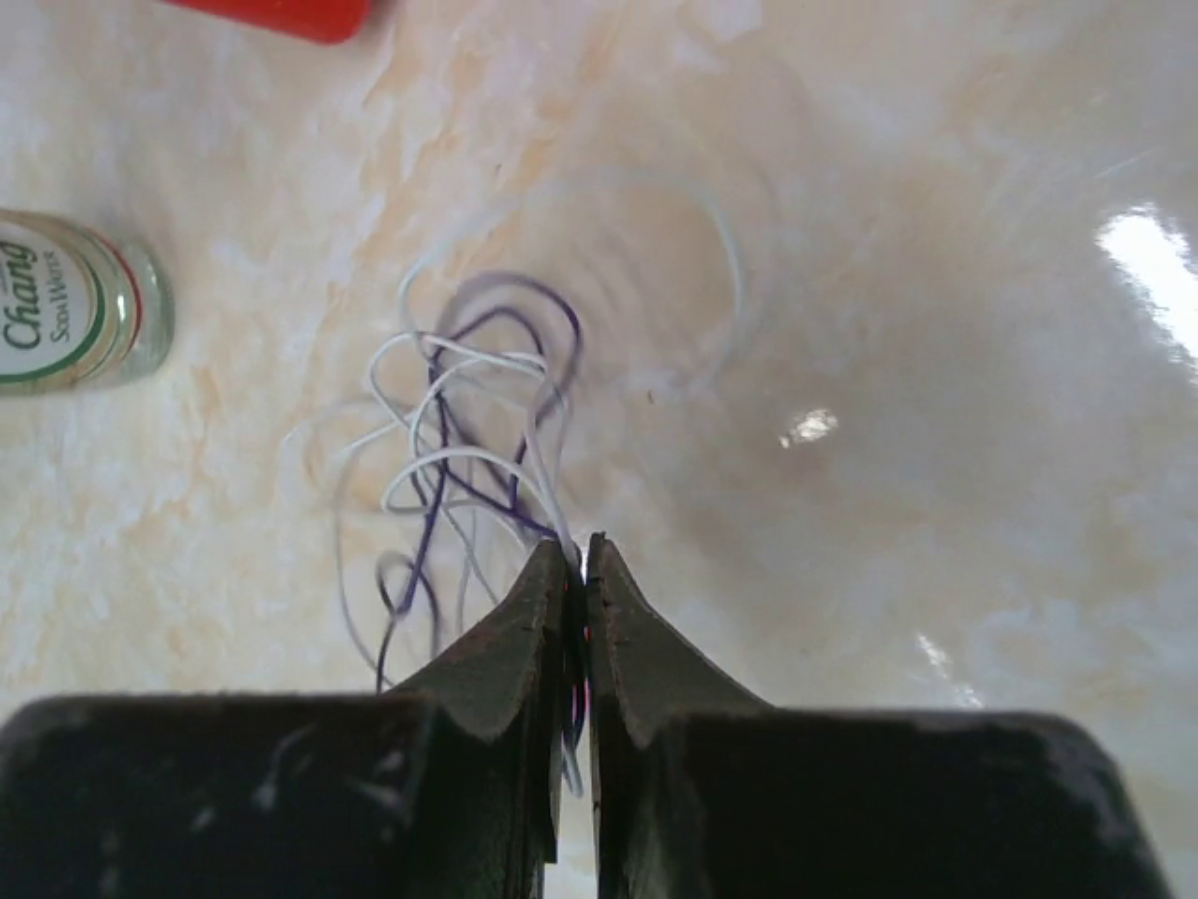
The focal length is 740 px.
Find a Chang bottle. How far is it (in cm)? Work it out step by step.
Pixel: (85, 300)
Endpoints: (87, 229), (87, 383)
Apparent size = 383 − 229 = 154 px
Real size ≈ 5.3 cm
Distance from the camera = focal length × real size ÷ apparent size = 740 × 5.3 ÷ 154 = 25.5 cm
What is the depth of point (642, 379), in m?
0.189
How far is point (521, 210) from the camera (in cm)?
19.8
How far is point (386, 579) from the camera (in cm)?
24.3
